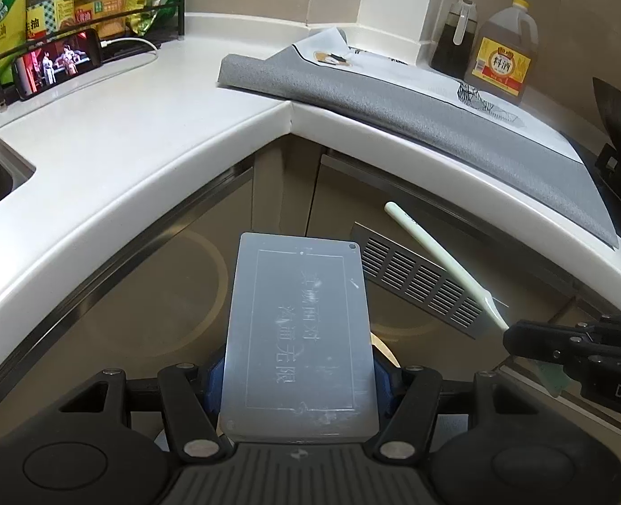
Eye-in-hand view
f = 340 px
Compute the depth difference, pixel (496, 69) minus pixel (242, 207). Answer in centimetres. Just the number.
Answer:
18.4
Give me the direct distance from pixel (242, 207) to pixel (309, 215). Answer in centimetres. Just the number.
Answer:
10.9
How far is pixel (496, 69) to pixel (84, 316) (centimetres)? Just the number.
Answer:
80.4
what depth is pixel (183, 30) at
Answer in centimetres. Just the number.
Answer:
55.3
